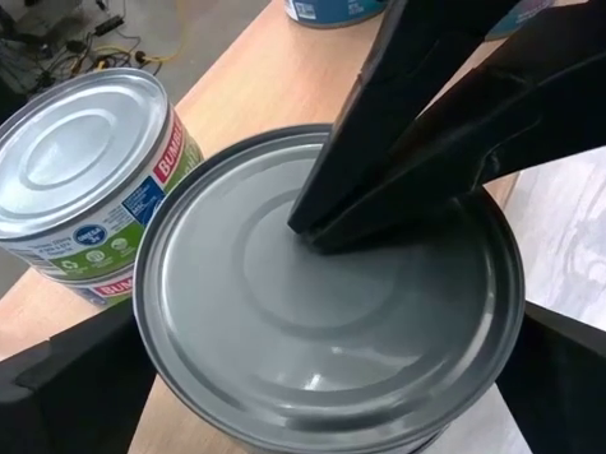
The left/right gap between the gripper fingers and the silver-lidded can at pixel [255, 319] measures 16 millimetres left.
